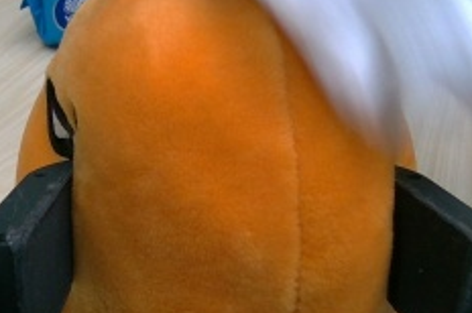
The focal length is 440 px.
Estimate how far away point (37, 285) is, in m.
0.072
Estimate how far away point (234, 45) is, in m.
0.072
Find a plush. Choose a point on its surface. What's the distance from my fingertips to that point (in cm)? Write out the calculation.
Where the fingertips would meet: at (218, 190), depth: about 11.4 cm
Plush: at (226, 309), depth: about 7.2 cm
Ahead = object depth - fingertip depth = 7.2 - 11.4 = -4.2 cm
Right of the fingertips: about -0.2 cm
Down from the fingertips: about 1.7 cm
Distance = sqrt(ahead^2 + right^2 + down^2) = sqrt((-4.2)^2 + (-0.2)^2 + 1.7^2) = 4.5 cm
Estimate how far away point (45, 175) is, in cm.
8.7
